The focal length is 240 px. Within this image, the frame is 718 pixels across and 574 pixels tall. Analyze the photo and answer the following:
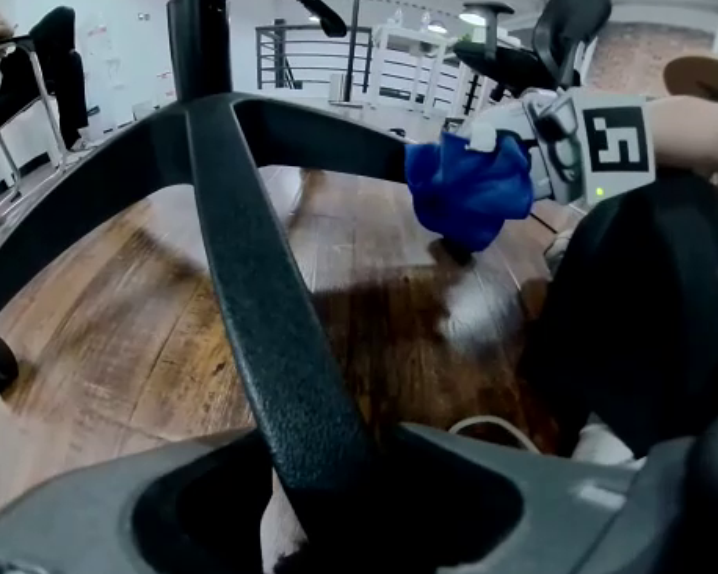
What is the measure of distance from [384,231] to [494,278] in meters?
0.17

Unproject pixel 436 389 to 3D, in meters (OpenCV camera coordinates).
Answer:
(0.067, 0.085, 0.186)

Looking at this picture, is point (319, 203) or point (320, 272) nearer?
point (320, 272)

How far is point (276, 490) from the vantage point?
11.5 centimetres

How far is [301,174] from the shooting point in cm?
45.9

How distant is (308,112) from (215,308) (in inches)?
7.79

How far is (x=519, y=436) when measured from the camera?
148 mm

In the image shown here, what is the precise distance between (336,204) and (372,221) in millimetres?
72

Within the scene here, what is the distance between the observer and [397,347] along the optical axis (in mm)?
209

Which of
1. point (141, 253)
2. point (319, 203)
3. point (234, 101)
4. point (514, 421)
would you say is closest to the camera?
point (234, 101)

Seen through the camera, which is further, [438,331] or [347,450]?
[438,331]

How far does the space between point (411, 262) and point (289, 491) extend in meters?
0.28

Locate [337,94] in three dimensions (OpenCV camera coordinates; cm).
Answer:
(-15.2, -185.0, 197.3)

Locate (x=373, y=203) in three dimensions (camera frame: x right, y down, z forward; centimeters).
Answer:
(2.7, -14.4, 40.3)

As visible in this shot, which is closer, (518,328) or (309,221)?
(518,328)

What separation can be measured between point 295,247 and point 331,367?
0.809 feet

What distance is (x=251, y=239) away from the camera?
0.07 meters

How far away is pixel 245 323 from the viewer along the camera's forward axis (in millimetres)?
60

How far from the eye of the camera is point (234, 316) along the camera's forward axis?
60mm

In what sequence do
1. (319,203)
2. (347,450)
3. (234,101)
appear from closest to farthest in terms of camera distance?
1. (347,450)
2. (234,101)
3. (319,203)

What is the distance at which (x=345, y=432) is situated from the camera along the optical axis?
66 millimetres

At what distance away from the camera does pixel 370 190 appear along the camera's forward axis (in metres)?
0.44

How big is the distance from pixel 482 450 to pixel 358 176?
1.679 ft
